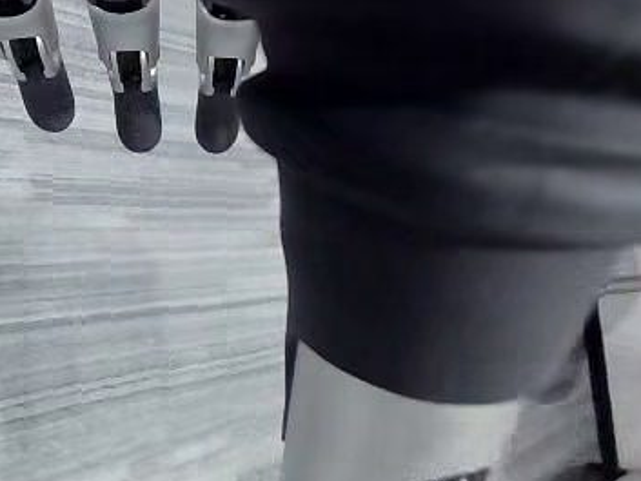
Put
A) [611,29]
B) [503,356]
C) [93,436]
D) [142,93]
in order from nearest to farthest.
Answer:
1. [611,29]
2. [503,356]
3. [142,93]
4. [93,436]

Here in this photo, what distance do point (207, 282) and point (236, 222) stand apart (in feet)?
0.35

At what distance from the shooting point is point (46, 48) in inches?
5.36

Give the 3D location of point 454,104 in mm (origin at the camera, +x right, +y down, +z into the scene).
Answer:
(15, -16, 66)

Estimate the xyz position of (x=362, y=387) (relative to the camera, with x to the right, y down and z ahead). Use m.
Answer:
(0.006, 0.022, 0.085)

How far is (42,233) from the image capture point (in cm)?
58.5

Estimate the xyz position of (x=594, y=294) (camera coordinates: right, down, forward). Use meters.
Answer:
(0.039, 0.008, 0.087)

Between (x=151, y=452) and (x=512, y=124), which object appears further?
(x=151, y=452)

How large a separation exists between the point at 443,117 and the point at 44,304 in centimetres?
61.6

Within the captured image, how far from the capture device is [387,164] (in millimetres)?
69

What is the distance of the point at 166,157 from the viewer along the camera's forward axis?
72.3cm

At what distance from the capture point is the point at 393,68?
0.07 metres

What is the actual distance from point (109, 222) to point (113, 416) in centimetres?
23.5

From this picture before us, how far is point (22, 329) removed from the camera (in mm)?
564

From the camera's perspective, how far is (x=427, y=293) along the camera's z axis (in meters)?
0.08

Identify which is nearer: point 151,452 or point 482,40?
point 482,40

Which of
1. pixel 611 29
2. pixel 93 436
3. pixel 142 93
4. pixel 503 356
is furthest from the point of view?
pixel 93 436

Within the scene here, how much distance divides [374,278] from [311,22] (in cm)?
3.5

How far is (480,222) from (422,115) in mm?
15

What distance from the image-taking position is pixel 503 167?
6.9cm

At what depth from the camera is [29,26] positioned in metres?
0.12

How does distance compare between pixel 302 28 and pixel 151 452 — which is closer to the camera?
pixel 302 28
